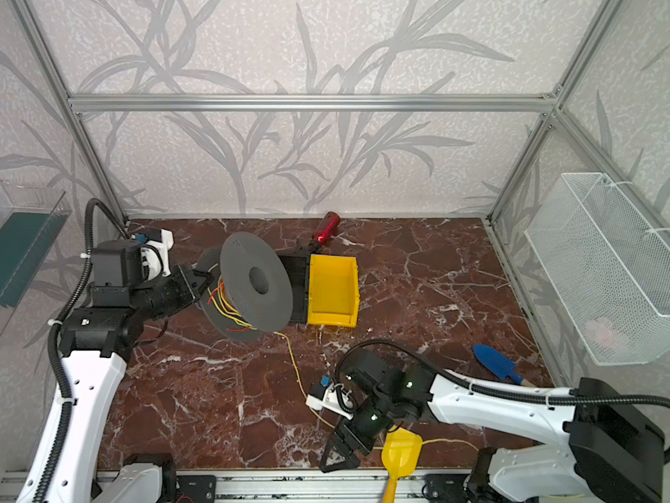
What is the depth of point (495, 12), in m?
0.84
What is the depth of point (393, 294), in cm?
105.6
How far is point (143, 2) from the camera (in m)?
0.81
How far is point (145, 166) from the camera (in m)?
1.14
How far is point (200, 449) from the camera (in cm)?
81.3
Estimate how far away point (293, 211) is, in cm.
127.5
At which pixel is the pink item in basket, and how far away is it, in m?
(601, 329), 0.744 m
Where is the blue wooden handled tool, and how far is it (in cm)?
(499, 365), 92.4 cm
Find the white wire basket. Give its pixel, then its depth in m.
(634, 290), 0.631 m
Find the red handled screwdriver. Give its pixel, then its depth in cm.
(329, 224), 116.7 cm
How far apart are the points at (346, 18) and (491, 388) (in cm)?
76.9
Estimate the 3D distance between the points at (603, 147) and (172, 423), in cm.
111.5
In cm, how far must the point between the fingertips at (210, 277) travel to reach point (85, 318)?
26.3
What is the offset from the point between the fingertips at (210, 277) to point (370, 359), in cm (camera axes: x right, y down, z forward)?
28.1, 13.3, -6.8
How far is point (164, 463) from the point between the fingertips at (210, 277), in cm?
32.1
